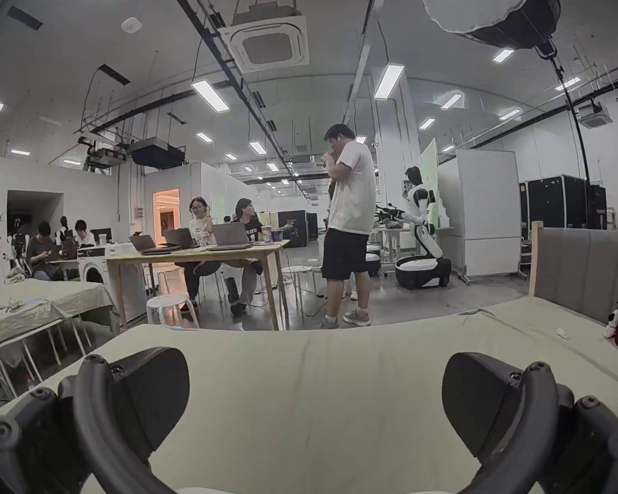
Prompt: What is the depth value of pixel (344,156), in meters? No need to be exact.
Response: 1.6 metres

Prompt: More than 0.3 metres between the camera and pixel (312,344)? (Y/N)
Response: Y

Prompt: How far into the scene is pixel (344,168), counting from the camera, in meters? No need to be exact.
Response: 1.6 metres

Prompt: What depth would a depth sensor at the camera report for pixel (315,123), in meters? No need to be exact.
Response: 7.5 metres

